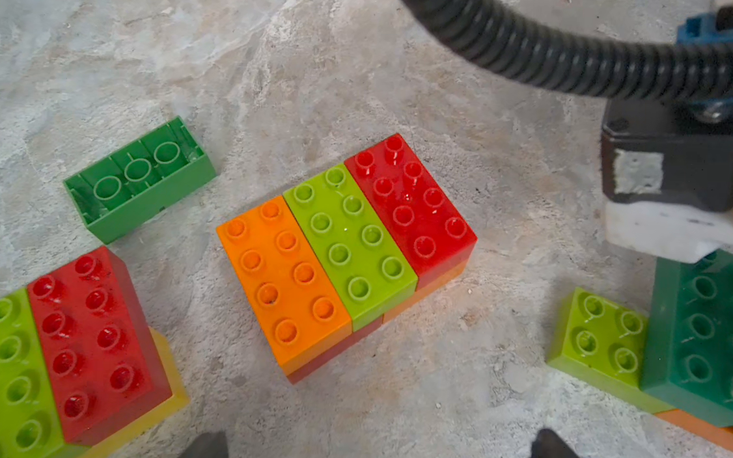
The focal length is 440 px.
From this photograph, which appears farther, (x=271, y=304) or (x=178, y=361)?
(x=178, y=361)

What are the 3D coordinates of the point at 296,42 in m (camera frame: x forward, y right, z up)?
(0.286, -0.047, 0.117)

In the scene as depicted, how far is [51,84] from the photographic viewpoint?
0.272 metres

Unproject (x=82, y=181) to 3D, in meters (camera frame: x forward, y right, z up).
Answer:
(0.220, -0.140, 0.023)

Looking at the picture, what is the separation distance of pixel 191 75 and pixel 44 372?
176mm

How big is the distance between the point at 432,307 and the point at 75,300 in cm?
14.9

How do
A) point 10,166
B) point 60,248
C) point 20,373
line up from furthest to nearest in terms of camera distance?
point 10,166 > point 60,248 > point 20,373

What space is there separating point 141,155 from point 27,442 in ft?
0.419

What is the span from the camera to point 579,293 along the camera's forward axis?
0.195 meters

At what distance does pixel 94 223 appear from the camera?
0.683 ft

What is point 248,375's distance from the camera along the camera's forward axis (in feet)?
0.654

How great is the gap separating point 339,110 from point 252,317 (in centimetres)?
12.3

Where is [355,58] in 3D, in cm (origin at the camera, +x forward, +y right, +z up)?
(27.9, -0.7, 10.4)

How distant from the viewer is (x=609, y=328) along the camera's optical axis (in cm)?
18.7

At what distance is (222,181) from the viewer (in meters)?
0.242

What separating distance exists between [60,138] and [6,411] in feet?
0.502

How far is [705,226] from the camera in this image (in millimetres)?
129

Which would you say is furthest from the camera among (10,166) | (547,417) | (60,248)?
(10,166)

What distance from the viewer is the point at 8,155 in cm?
25.1

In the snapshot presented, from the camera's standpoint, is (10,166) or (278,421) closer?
(278,421)

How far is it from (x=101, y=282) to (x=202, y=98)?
12.9 centimetres

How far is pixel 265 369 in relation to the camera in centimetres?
20.0
